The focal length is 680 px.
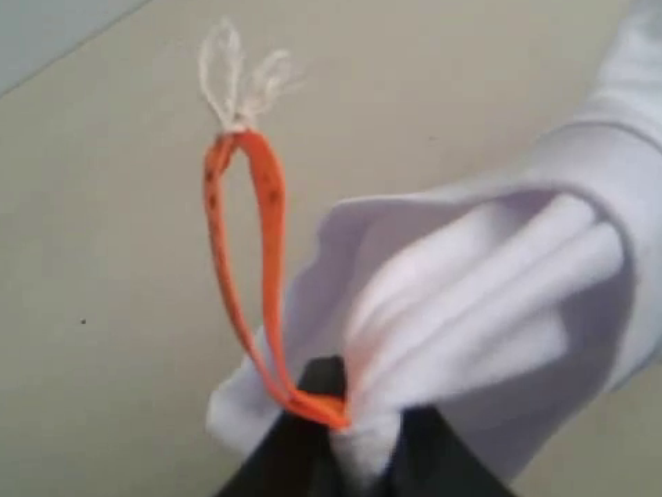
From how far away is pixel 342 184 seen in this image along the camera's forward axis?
0.475 meters

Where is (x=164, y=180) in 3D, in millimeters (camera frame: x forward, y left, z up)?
(506, 123, 50)

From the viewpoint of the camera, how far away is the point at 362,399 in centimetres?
9.9

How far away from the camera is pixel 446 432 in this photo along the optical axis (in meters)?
0.090

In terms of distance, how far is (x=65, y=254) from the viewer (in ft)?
1.666

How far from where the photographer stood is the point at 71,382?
48.2 centimetres

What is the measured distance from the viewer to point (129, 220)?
1.653ft

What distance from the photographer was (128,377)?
1.554 ft

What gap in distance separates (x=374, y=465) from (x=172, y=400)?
39.8 cm

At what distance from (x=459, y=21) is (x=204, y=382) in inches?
12.19

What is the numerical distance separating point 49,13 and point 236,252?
23.7cm

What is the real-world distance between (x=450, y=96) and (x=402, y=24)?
0.069 meters

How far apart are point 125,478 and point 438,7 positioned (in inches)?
15.36

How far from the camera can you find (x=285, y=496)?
0.076 metres

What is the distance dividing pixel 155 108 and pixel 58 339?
18.3 centimetres

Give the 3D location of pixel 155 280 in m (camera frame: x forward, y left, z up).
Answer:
(0.488, 0.124, -0.022)

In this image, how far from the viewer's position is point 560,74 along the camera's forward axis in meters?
0.459

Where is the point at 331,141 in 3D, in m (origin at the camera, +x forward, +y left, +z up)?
(0.485, -0.001, 0.076)
